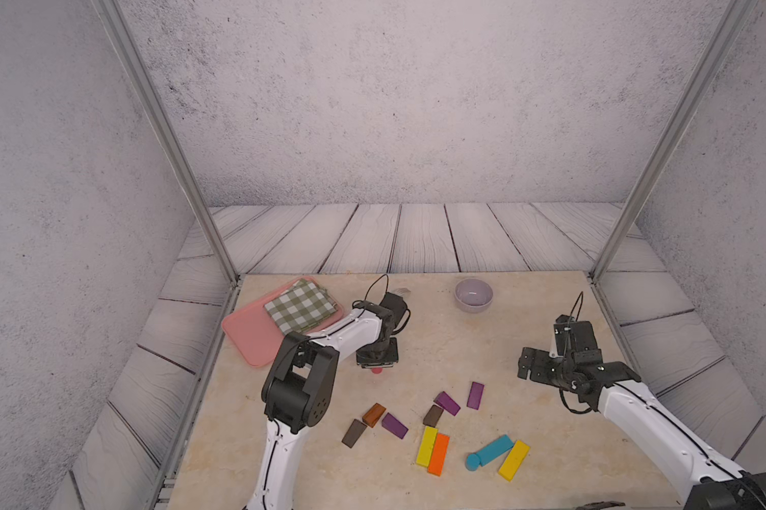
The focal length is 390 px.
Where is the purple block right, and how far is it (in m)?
(474, 400), 0.949 m
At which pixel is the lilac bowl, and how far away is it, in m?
(473, 296), 1.139 m
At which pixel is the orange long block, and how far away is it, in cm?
(441, 443), 88.5 cm
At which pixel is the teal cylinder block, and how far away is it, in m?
(499, 447), 0.878 m
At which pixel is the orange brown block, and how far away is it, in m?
(373, 417), 0.918 m
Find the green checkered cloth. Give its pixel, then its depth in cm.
(304, 302), 115.7 cm
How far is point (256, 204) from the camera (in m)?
1.080
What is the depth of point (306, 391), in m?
0.577
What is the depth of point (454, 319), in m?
1.120
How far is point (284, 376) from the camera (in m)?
0.591
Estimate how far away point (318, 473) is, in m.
0.851
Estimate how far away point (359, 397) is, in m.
0.964
